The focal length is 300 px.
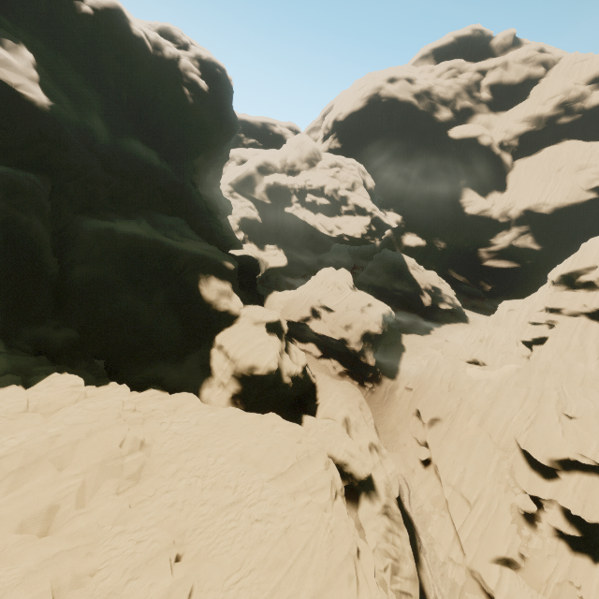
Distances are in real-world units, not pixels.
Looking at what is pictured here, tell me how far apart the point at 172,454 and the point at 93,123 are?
29.1 meters

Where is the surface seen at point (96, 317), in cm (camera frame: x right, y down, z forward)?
(-1539, 139, 2275)

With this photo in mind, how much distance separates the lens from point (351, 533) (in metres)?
16.0

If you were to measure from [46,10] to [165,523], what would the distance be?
41313 mm

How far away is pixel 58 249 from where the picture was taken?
79.7ft

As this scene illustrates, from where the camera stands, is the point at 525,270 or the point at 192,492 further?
the point at 525,270

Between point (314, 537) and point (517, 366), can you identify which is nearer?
point (314, 537)

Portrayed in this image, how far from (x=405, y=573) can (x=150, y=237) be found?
111 ft

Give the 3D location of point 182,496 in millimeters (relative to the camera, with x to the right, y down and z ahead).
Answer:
(-5486, 9276, 14102)

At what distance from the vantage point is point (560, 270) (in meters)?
40.9

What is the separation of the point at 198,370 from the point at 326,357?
21.0 meters

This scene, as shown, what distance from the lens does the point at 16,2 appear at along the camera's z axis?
963 inches

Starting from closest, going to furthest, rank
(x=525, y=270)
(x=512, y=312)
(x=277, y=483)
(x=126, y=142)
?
1. (x=277, y=483)
2. (x=126, y=142)
3. (x=512, y=312)
4. (x=525, y=270)

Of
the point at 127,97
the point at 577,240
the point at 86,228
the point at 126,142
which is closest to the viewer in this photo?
the point at 86,228

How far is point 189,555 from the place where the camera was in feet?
40.8

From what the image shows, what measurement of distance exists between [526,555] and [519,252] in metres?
73.5

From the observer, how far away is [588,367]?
31.2 meters

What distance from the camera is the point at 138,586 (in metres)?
10.6

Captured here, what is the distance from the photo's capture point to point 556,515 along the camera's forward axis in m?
23.3

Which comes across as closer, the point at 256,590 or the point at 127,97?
the point at 256,590

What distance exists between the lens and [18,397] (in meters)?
14.6

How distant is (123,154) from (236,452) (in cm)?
2968

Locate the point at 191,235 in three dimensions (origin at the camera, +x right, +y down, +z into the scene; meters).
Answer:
(-12.04, -7.14, 33.34)
